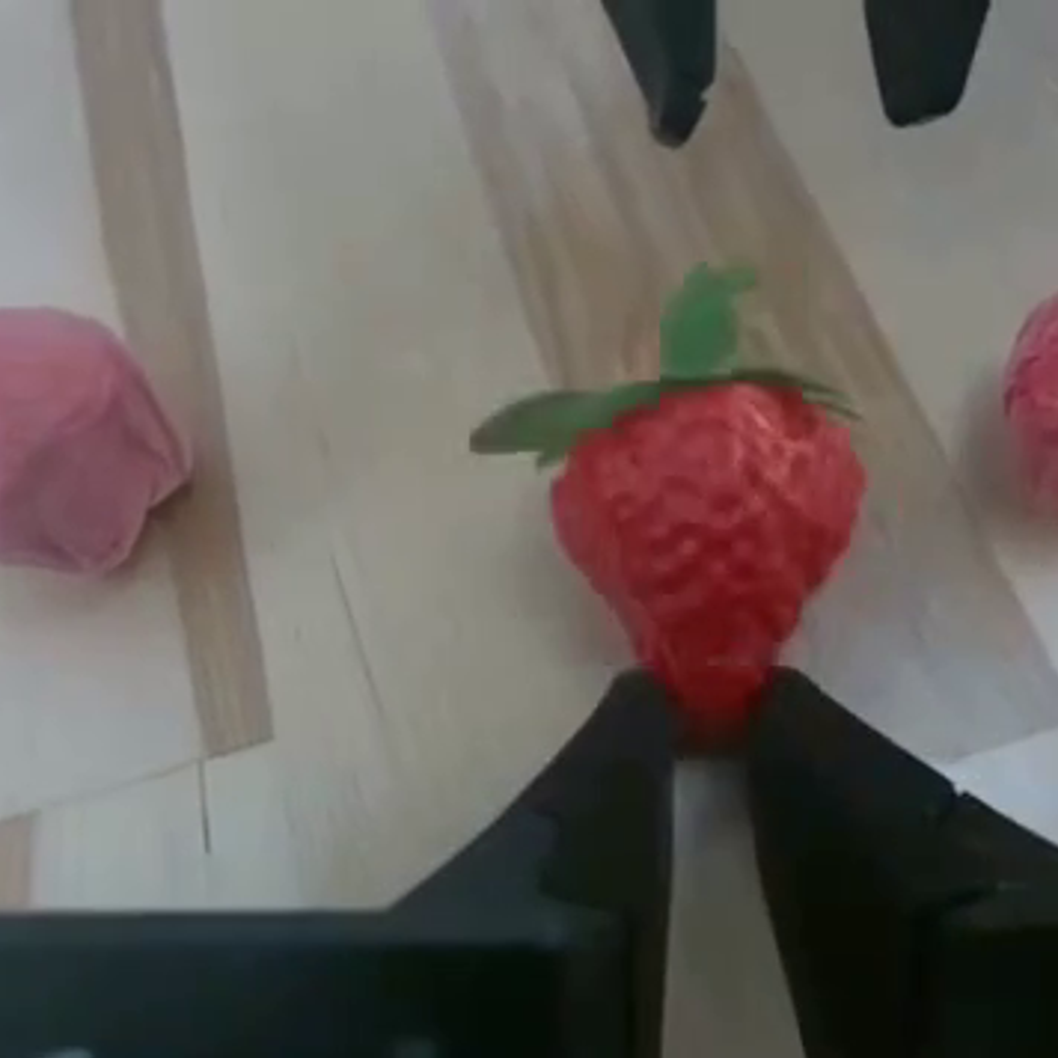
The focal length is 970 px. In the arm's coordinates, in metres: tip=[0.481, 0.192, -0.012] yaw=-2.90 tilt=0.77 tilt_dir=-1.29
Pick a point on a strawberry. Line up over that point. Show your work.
Strawberry: at (708, 536)
Where the gripper would land: (708, 701)
Offset right in the image ≈ -0.001 m
Offset up in the image ≈ 0.013 m
Image right, in the arm's axes = (cos(yaw), sin(yaw)) = (cos(-2.90), sin(-2.90)) = (-0.971, -0.239)
Image up, in the arm's axes = (-sin(yaw), cos(yaw)) = (0.239, -0.971)
Move = offset right × image right + offset up × image up = -0.001 × (-0.971, -0.239) + 0.013 × (0.239, -0.971) = (0.004, -0.012) m
Target = tip + move = (0.481, 0.192) + (0.004, -0.012) = (0.485, 0.180) m
Length of the move = √(0.004² + (-0.012)²) = 0.013 m
Lined up before the move (within 0.02 m)? 0.013 < 0.02, so yes
